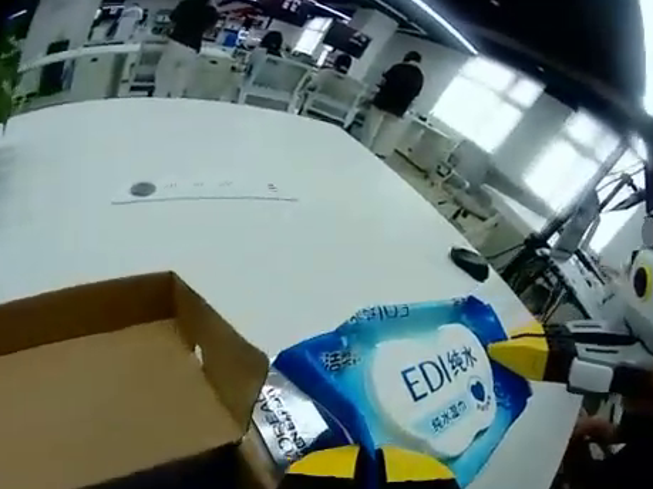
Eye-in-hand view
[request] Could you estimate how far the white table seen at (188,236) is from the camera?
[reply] 33.1cm from the camera.
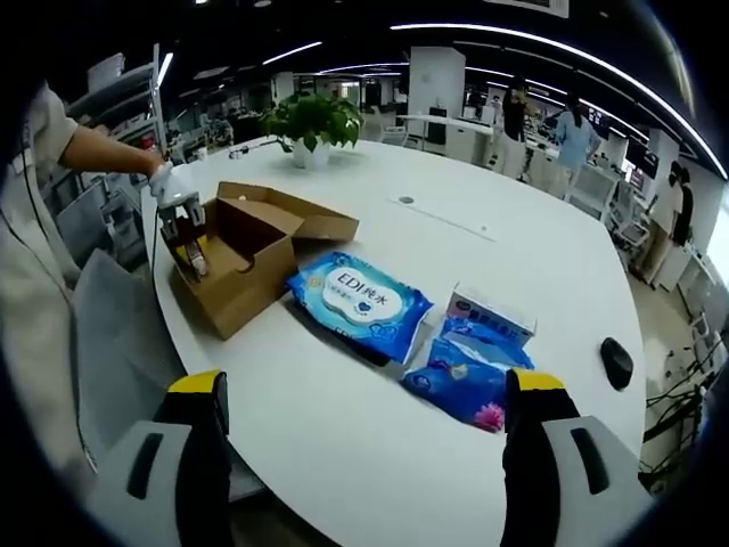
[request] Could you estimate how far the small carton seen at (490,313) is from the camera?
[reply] 25.4cm from the camera.
